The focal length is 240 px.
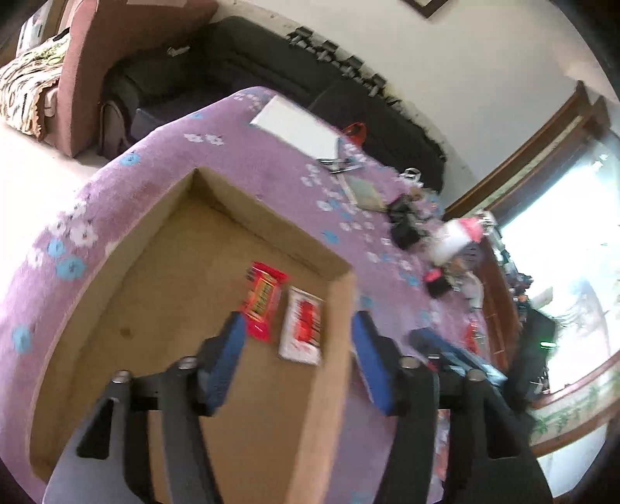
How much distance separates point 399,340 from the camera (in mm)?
307

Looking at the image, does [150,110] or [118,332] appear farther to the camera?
[150,110]

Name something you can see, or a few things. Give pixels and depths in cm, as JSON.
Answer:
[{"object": "red packet", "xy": [263, 301], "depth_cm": 20.6}, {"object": "open cardboard box", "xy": [240, 217], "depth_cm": 24.4}, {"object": "purple floral cloth", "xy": [155, 155], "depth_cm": 22.1}, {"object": "white packet", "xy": [303, 326], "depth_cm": 22.1}]

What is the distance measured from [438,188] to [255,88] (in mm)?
1484

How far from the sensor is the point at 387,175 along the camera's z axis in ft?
1.98

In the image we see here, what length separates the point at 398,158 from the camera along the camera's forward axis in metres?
1.35

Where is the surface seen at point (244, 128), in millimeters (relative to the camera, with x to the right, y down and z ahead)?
(-91, -210, 354)

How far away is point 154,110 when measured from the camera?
761 millimetres

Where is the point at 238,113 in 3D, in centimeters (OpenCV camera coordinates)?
(-11.0, -25.4, 36.9)

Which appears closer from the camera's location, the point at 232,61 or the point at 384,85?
the point at 232,61

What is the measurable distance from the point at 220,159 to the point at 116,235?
0.555ft

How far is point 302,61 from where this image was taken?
3.407 feet

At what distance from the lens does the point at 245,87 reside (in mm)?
1098

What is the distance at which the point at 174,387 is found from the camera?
0.06 metres

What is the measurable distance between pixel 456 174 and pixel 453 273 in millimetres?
1644

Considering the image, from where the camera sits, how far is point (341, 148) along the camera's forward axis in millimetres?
529

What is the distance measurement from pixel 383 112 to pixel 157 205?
1461 mm
